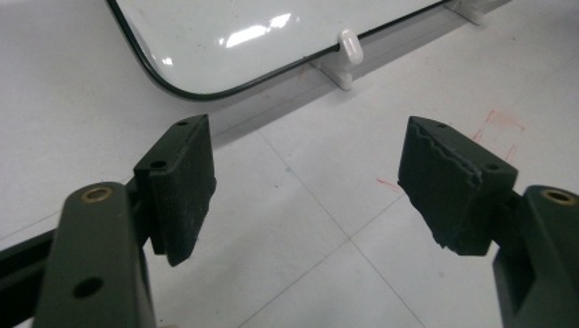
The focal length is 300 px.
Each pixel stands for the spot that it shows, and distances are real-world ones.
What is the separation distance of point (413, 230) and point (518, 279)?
0.089 meters

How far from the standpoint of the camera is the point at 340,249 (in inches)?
5.66

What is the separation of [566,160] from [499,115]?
0.048 m

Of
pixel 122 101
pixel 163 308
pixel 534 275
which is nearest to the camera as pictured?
pixel 534 275

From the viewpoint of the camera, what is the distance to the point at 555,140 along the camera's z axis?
0.200 m

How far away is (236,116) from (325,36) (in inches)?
2.86

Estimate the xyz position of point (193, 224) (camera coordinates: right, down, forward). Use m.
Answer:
(-0.028, 0.018, 0.086)

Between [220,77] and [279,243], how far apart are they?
88 mm

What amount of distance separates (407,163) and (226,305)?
0.094 m

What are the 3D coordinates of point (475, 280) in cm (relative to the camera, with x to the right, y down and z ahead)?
(9.1, 5.7, 14.2)

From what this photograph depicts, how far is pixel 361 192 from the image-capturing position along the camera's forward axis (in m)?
0.162

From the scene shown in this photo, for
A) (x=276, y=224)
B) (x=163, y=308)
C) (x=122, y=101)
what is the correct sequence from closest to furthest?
1. (x=163, y=308)
2. (x=276, y=224)
3. (x=122, y=101)

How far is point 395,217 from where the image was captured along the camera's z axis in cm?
15.6

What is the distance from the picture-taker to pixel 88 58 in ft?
0.647

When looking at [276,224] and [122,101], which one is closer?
[276,224]

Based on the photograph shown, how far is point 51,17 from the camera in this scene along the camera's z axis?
0.711 feet

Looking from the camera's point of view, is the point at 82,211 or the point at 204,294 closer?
the point at 82,211

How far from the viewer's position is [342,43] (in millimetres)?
180

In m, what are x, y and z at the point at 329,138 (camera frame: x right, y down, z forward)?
(0.025, -0.015, 0.180)

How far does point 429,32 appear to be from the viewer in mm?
255

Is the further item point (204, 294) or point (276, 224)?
point (276, 224)

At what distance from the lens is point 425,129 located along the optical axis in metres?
0.094

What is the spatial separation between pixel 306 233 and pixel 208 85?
0.289 ft
